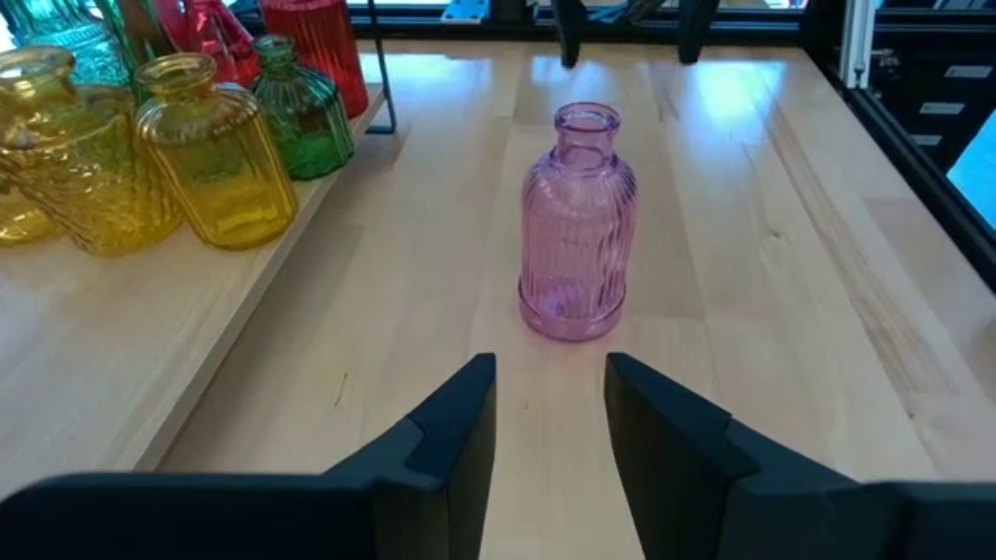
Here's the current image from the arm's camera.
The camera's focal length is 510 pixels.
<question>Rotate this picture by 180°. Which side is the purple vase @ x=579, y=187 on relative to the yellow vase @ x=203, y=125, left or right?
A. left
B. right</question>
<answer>A.</answer>
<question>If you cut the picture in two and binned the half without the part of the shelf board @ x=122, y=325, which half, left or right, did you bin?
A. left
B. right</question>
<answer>B.</answer>
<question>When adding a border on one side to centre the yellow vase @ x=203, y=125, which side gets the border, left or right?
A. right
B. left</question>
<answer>B.</answer>
